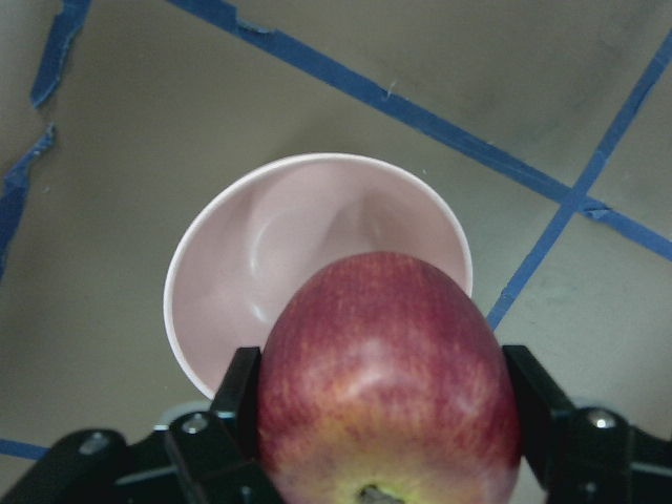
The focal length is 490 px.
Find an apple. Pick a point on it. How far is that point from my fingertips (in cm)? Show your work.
Where the fingertips would meet: pixel (379, 369), depth ~ 15.9 cm
Apple: pixel (389, 403), depth ~ 10.9 cm
Forward = object depth - fingertip depth = 10.9 - 15.9 = -5.0 cm
Right of the fingertips ~ -0.2 cm
Down from the fingertips ~ -0.5 cm
Distance = sqrt(forward**2 + right**2 + down**2) = sqrt((-5.0)**2 + (-0.2)**2 + (-0.5)**2) = 5.0 cm
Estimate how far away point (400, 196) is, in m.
0.206
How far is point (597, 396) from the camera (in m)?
0.317
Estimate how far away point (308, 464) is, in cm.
11.2
